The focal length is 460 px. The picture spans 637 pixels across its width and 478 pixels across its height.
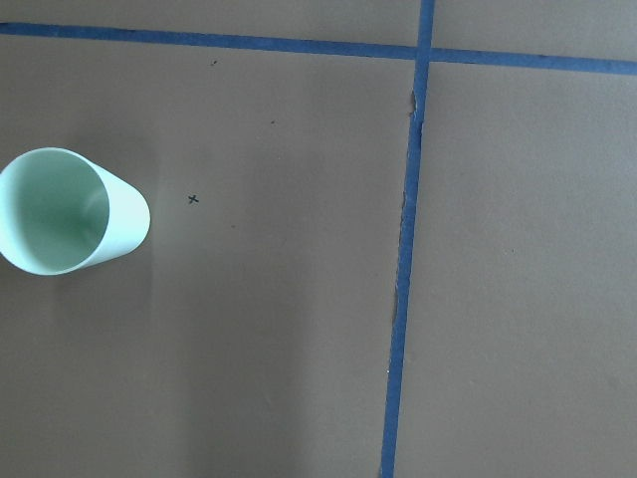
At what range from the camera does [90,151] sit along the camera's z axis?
0.36 metres

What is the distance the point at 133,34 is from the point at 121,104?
0.180 ft

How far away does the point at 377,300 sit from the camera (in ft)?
1.13

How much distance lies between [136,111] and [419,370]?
292 mm

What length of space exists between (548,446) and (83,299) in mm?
367

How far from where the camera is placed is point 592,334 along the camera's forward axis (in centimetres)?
33.7

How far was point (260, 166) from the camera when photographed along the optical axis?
1.149ft

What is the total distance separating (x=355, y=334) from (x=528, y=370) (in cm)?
12.9

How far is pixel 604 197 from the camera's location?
33.9 centimetres

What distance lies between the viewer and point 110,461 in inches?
13.83

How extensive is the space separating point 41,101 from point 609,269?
45.1cm

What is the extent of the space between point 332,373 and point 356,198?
0.436ft

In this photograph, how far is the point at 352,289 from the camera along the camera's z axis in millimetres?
346

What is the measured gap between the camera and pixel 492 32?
344 millimetres

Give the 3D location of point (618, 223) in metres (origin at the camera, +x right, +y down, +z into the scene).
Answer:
(0.220, -0.010, 0.338)

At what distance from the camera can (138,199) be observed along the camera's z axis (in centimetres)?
33.3

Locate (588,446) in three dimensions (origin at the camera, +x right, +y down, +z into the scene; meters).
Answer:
(0.197, 0.154, 0.336)

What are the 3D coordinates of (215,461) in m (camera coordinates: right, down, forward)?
(-0.079, 0.170, 0.348)
